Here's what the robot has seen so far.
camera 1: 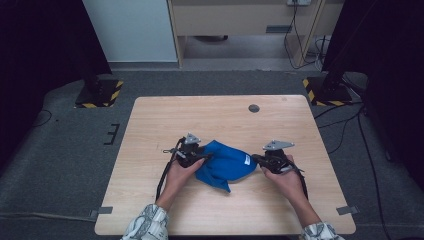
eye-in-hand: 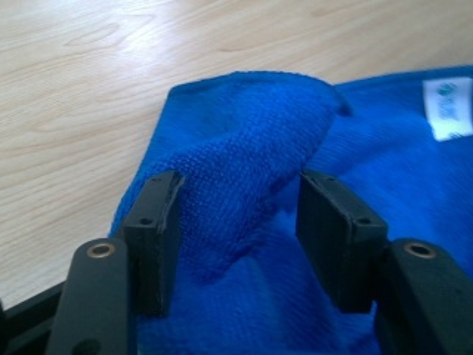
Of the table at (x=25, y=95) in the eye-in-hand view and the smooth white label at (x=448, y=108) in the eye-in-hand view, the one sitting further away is the smooth white label.
